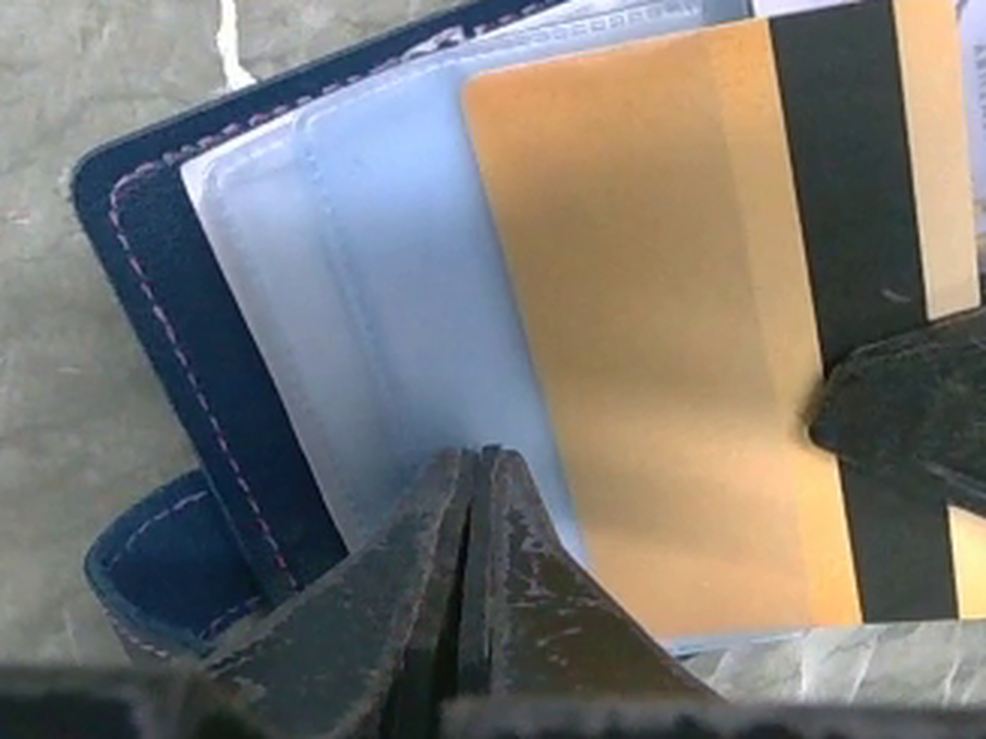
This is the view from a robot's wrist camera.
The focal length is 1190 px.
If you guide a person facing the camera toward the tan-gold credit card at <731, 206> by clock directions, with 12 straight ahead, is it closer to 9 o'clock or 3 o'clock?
9 o'clock
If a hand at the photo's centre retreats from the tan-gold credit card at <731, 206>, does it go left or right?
left
